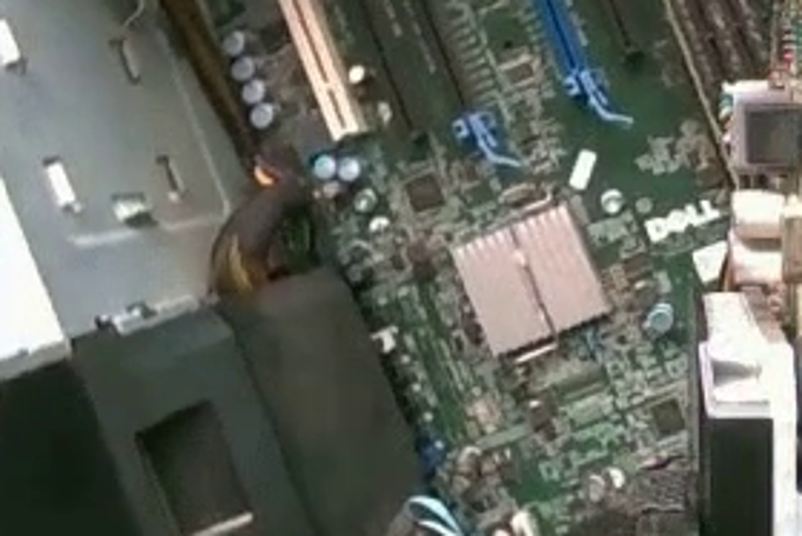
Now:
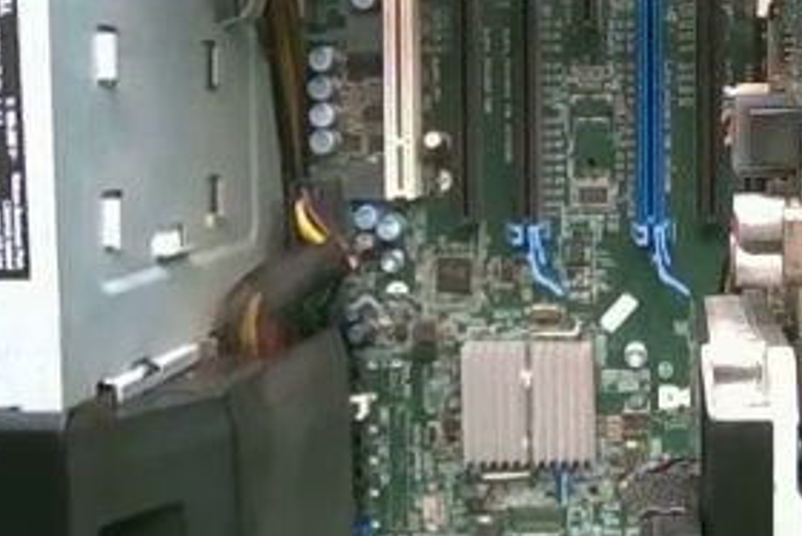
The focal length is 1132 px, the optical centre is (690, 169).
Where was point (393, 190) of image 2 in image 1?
[338, 131]
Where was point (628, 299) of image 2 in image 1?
[587, 154]
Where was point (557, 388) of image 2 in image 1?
[552, 257]
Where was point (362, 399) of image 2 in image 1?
[384, 334]
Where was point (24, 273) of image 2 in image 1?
out of view
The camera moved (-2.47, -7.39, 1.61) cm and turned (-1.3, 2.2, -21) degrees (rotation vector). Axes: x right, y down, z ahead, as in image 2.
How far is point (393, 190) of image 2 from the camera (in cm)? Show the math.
Match in image 1: (338, 131)
Lens distortion: small
Without the rotation = (338, 131) rotated by (1.3, -2.2, 21) degrees = (332, -28)
Disparity in y = -28 - 190 = -218 px
Pixels from centre = -28 - 169 = -197 px
Depth = (focal length × move down - pixels from centre × move ahead) / disparity = (1132 × (-7.39) - (-197) × 1.61) / (-218) = (-8365.48 - (-317.17)) / (-218) = -8048.31 / (-218) = 36.9 cm
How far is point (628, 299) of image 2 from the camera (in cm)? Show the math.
Match in image 1: (587, 154)
Lens distortion: small
Without the rotation = (587, 154) rotated by (1.3, -2.2, 21) degrees = (561, 85)
Disparity in y = 85 - 299 = -214 px
Pixels from centre = 85 - 169 = -84 px
Depth = (focal length × move down - pixels from centre × move ahead) / disparity = (1132 × (-7.39) - (-84) × 1.61) / (-214) = (-8365.48 - (-135.24)) / (-214) = -8230.24 / (-214) = 38.5 cm
